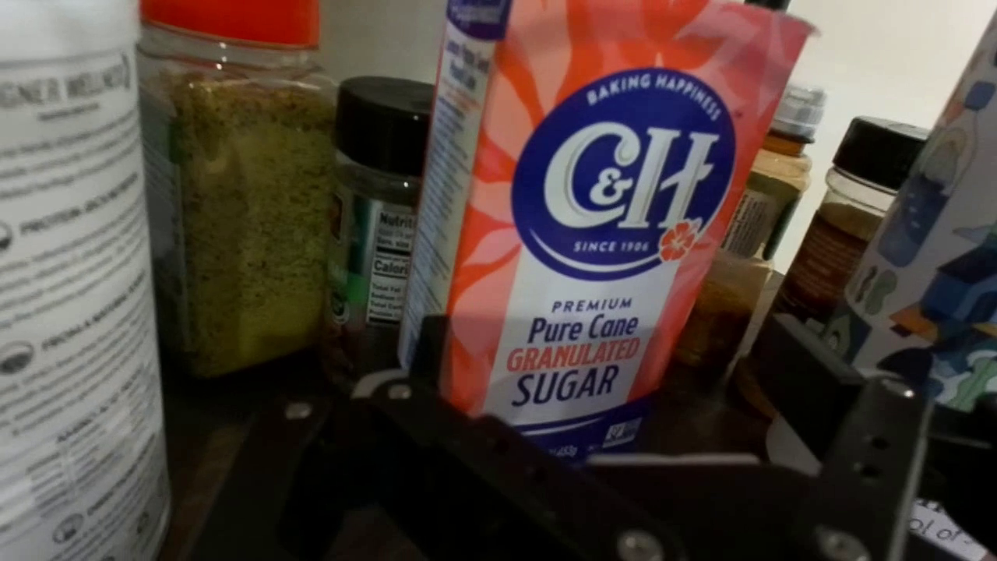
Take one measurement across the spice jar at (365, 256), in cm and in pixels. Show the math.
Actual span ≈ 11.1 cm
Endpoints: (351, 371), (388, 77)
Apparent span = √((388 − 351)² + (371 − 77)²) = 296 px
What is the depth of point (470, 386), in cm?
17.8
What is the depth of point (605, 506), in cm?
7.6
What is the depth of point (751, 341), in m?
0.30
